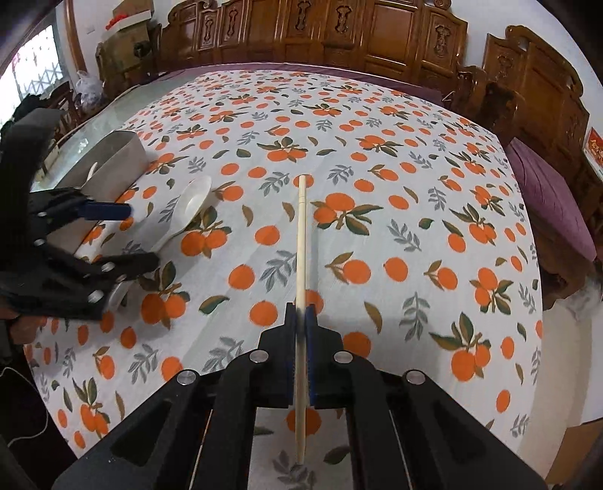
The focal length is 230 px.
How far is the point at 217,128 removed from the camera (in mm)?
304

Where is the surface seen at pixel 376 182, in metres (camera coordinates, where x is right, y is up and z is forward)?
(0.081, 0.076, 0.229)

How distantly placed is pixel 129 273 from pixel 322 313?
14.3 centimetres

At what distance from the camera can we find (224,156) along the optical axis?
0.257 m

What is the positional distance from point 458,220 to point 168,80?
997 millimetres

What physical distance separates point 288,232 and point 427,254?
0.124 meters

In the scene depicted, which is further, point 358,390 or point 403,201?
point 403,201

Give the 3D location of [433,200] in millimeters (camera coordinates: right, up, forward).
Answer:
(144, 58, 217)

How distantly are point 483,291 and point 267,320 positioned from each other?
190 millimetres

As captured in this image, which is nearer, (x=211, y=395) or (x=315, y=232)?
(x=211, y=395)

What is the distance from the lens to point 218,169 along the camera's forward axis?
0.245m

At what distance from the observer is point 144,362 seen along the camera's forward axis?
5.35 inches

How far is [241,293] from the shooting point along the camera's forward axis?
0.168 metres

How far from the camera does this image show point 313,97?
35.9 centimetres

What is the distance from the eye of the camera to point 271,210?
0.209 m

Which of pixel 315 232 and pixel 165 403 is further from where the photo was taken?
pixel 315 232

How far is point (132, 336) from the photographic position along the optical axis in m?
0.146
